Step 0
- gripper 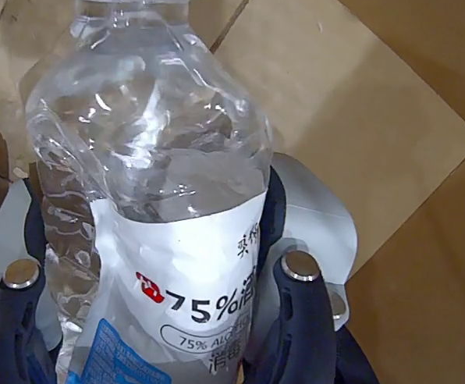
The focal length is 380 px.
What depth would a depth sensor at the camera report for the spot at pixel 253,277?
3.6 in
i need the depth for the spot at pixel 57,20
3.8 in
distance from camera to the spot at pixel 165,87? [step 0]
3.1 in
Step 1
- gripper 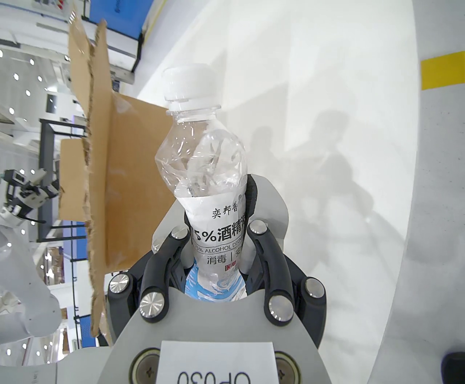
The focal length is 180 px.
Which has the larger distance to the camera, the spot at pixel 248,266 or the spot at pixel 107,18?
the spot at pixel 107,18
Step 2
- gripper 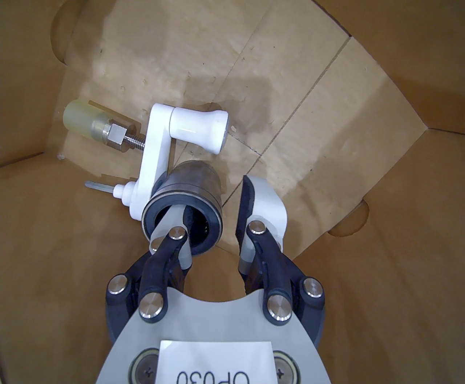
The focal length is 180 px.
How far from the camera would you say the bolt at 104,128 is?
5.2 in
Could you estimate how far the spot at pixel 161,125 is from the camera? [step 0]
3.1 in
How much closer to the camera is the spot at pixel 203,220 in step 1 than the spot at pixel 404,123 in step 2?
2.0 in
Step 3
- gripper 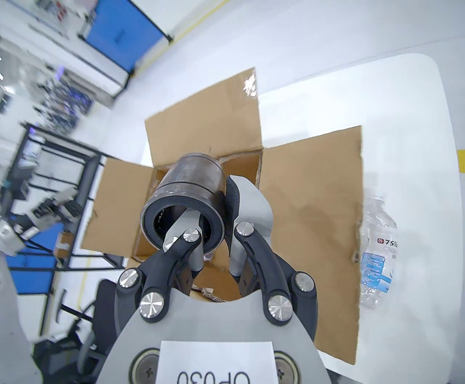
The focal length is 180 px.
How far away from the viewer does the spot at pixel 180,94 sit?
85.0 in
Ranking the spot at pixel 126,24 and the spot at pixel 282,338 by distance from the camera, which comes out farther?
the spot at pixel 126,24
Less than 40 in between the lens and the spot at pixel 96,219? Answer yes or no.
yes
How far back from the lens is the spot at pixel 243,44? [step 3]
65.7 in
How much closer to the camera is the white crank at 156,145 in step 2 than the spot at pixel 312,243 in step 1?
1.1 in
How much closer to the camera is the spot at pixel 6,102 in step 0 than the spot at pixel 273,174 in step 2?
2.5 in
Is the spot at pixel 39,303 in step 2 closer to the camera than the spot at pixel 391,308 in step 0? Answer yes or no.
yes
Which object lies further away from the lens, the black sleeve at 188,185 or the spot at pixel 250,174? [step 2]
the spot at pixel 250,174
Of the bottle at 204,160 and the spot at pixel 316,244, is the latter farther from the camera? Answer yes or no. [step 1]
yes
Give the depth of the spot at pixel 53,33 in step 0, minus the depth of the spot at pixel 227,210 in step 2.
-3.2 in
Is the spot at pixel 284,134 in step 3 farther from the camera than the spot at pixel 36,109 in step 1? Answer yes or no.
no
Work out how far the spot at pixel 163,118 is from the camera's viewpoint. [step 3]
15.4 in
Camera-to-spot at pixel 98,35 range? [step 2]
4.8 in
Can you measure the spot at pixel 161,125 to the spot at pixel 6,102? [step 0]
2.3 in
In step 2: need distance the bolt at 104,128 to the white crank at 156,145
1.6 in
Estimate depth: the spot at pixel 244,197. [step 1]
3.9 in
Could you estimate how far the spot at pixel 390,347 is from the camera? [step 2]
3.9 in
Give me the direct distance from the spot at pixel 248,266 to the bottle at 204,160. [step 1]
2.2 in
